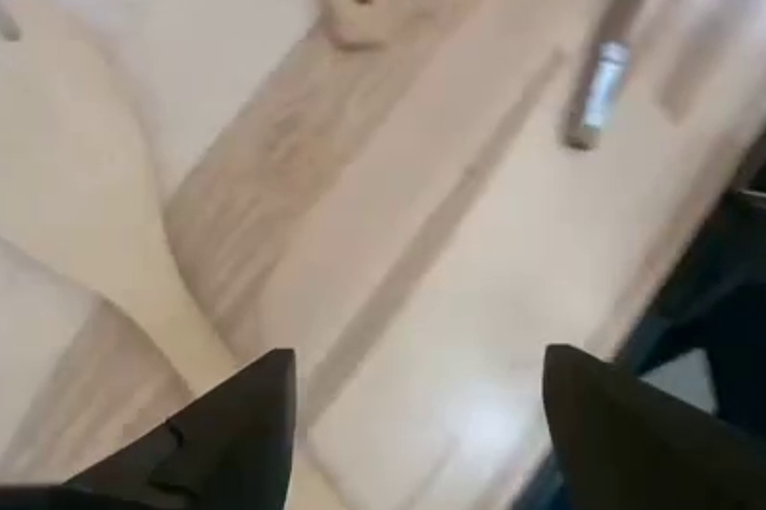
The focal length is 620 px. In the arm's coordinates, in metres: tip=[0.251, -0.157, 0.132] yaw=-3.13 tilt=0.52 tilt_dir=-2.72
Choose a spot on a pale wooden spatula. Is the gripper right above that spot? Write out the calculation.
Pale wooden spatula: pixel (8, 98)
Going straight down, the gripper lands at: (224, 269)
Gap right in the image ≈ -0.067 m
Gap up in the image ≈ 0.060 m
Image right, in the arm's axes = (cos(yaw), sin(yaw)) = (cos(-3.13), sin(-3.13)) = (-1.000, -0.012)
Image up, in the arm's axes = (-sin(yaw), cos(yaw)) = (0.012, -1.000)
Move = gap right * image right + gap up * image up = -0.067 * (-1.000, -0.012) + 0.060 * (0.012, -1.000) = (0.068, -0.059) m
Target = tip + move = (0.251, -0.157) + (0.068, -0.059) = (0.319, -0.216) m
Length of the move = sqrt(0.068^2 + (-0.059)^2) = 0.090 m
Lined up (within 0.02 m)? 0.090 >= 0.02, so no
